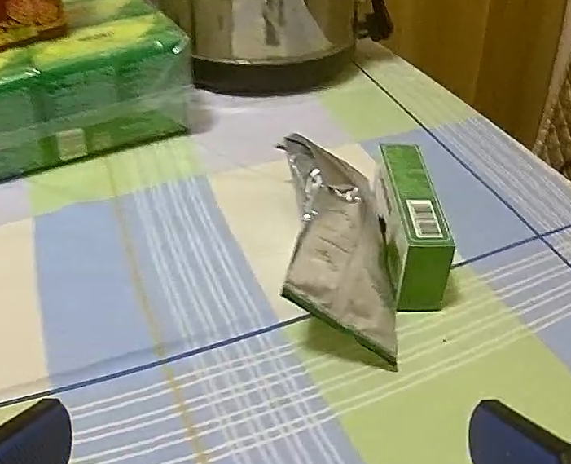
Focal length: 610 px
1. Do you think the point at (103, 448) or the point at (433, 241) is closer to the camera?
The point at (103, 448)
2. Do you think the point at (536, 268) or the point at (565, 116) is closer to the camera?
The point at (536, 268)
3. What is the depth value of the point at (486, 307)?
Roughly 39.5 cm
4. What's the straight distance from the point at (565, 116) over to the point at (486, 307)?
Roughly 71.0 cm
